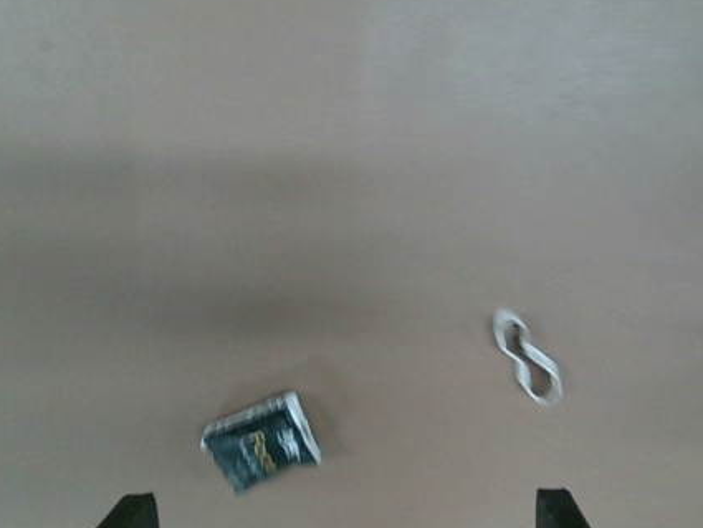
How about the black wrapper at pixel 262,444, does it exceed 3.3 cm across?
yes

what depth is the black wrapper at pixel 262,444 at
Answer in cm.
The camera is 45.9 cm from the black wrapper at pixel 262,444.

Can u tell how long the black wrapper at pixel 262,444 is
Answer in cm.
Maybe 7.6 cm.

